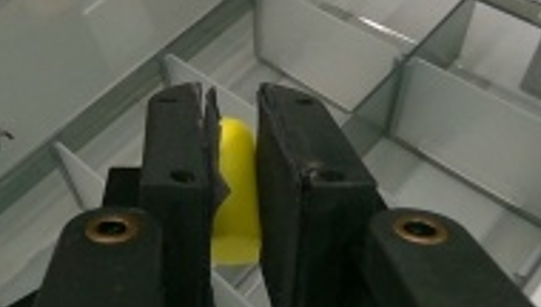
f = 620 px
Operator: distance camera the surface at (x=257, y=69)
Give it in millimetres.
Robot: 259 millimetres
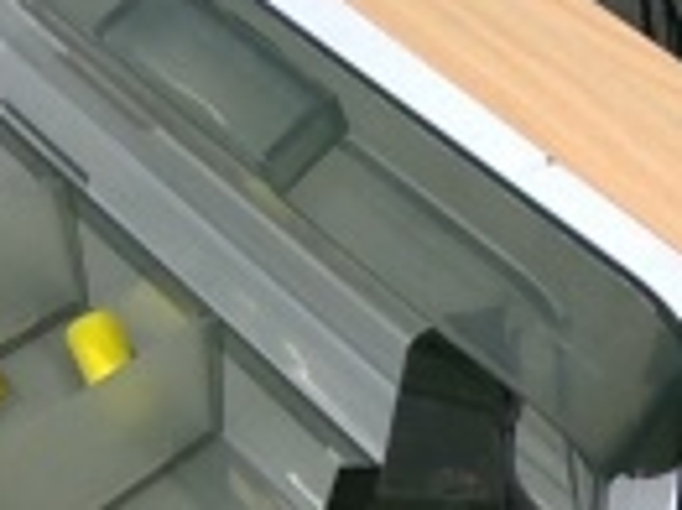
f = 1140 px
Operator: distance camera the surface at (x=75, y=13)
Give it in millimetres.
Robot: 100 millimetres
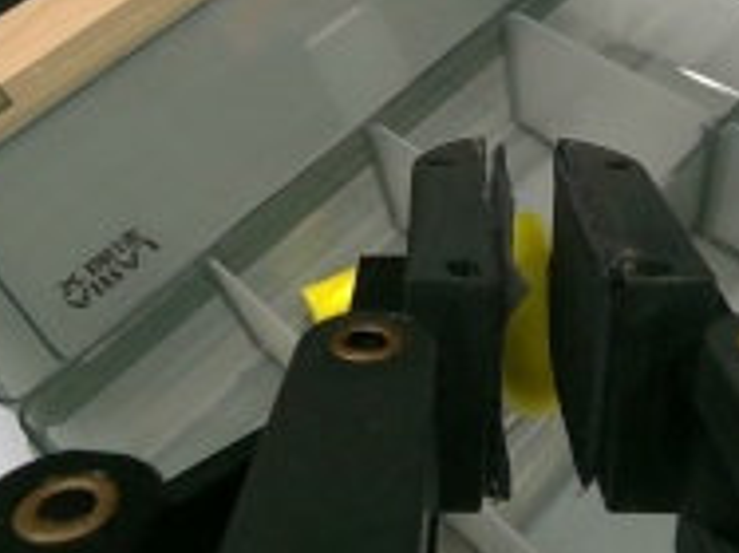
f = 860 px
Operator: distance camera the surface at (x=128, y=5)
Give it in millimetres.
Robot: 304 millimetres
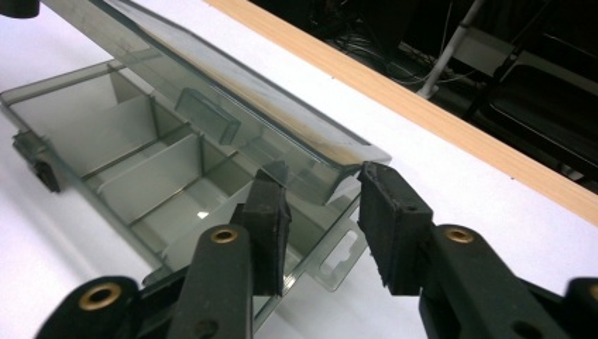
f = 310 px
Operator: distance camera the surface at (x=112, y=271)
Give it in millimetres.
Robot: 164 millimetres
